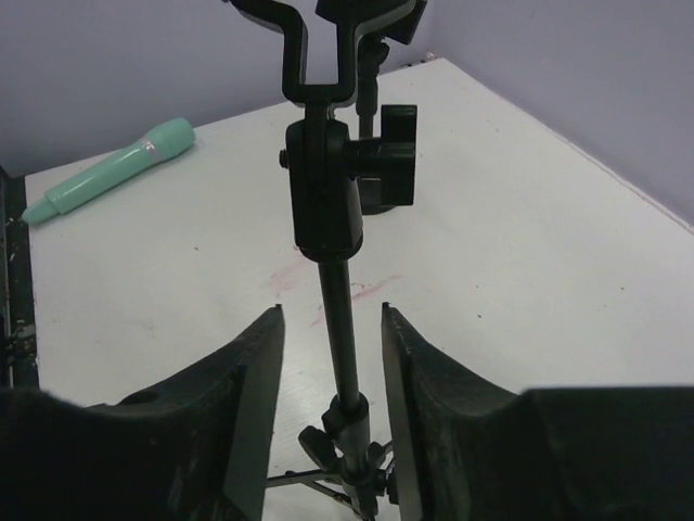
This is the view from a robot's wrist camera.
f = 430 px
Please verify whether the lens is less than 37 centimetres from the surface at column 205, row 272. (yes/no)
No.
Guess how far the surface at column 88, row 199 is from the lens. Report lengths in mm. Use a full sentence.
Relative to the camera, the surface at column 88, row 199 sits at a depth of 540 millimetres.
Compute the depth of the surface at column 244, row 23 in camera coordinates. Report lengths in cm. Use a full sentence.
Relative to the camera, the surface at column 244, row 23 sits at a depth of 62.9 centimetres.
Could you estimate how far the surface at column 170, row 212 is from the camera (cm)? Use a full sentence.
In this image, the depth of the surface at column 170, row 212 is roughly 53.4 centimetres.
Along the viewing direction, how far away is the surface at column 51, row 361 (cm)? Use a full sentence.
The surface at column 51, row 361 sits 40.5 centimetres from the camera.
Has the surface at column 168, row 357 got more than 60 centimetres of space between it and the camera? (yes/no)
No.
